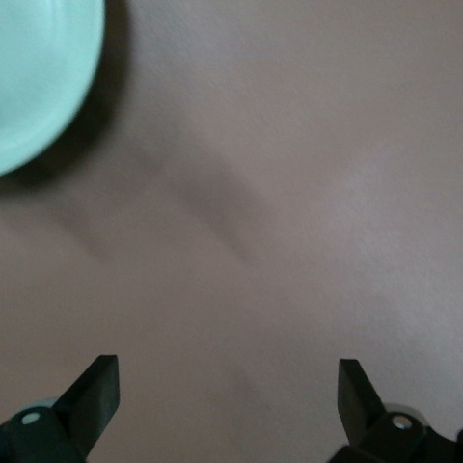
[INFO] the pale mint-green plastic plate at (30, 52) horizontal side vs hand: left
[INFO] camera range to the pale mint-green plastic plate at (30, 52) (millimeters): 220
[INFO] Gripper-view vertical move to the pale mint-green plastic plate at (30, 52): up
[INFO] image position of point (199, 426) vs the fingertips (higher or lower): lower
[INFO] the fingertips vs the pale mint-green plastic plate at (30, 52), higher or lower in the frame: lower
